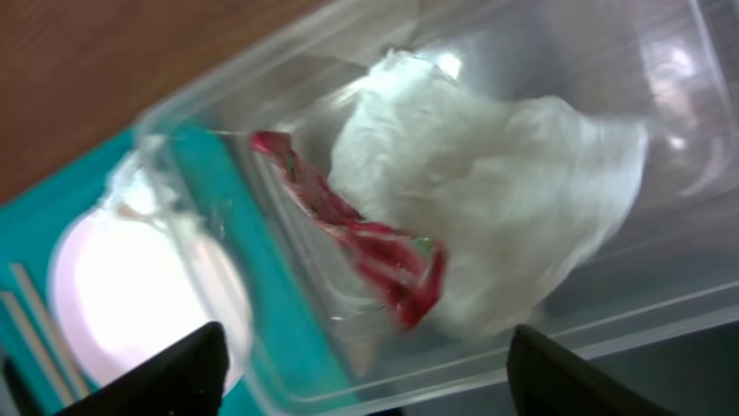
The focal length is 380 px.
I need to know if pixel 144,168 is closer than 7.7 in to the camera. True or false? False.
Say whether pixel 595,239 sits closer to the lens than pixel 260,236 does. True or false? True.
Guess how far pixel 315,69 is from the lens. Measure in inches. Approximately 10.3 in.
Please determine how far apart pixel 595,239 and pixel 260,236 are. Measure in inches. Roughly 9.5 in.
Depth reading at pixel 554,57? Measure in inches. It's roughly 9.4 in from the lens.
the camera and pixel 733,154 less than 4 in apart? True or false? False.
